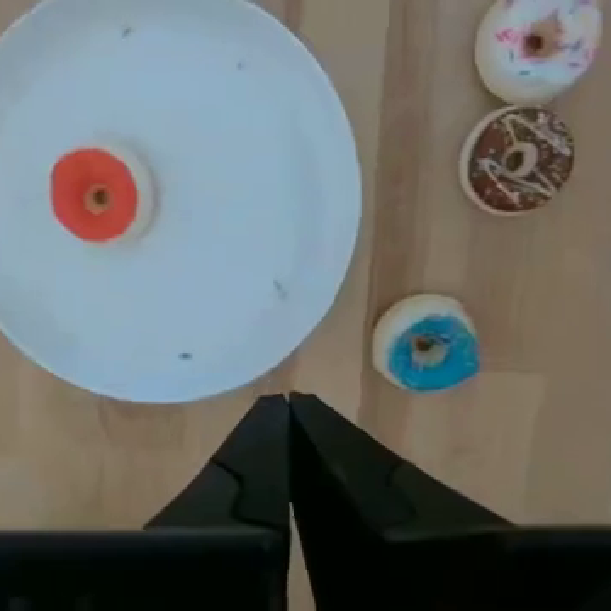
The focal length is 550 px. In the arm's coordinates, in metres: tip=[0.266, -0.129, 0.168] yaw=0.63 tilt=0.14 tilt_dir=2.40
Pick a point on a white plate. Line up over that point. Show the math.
White plate: pixel (160, 316)
Where the gripper would land: (261, 280)
Error right in the picture: about -0.051 m
Error up in the picture: about -0.019 m
Picture right, in the arm's axes = (cos(yaw), sin(yaw)) = (cos(0.63), sin(0.63)) = (0.808, 0.589)
Picture up, in the arm's axes = (-sin(yaw), cos(yaw)) = (-0.589, 0.808)
Move = error right * picture right + error up * picture up = -0.051 * (0.808, 0.589) + (-0.019) * (-0.589, 0.808) = (-0.030, -0.045) m
Target = tip + move = (0.266, -0.129) + (-0.030, -0.045) = (0.236, -0.174) m
Distance to move = sqrt((-0.030)^2 + (-0.045)^2) = 0.054 m
Already lined up (within 0.02 m)? 0.054 >= 0.02, so no
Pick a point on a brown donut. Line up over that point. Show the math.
Brown donut: pixel (518, 146)
Where the gripper would land: (261, 280)
Error right in the picture: about 0.113 m
Error up in the picture: about 0.062 m
Picture right, in the arm's axes = (cos(yaw), sin(yaw)) = (cos(0.63), sin(0.63)) = (0.808, 0.589)
Picture up, in the arm's axes = (-sin(yaw), cos(yaw)) = (-0.589, 0.808)
Move = error right * picture right + error up * picture up = 0.113 * (0.808, 0.589) + 0.062 * (-0.589, 0.808) = (0.055, 0.117) m
Target = tip + move = (0.266, -0.129) + (0.055, 0.117) = (0.321, -0.012) m
Distance to move = sqrt(0.055^2 + 0.117^2) = 0.129 m
Already lined up (within 0.02 m)? 0.129 >= 0.02, so no
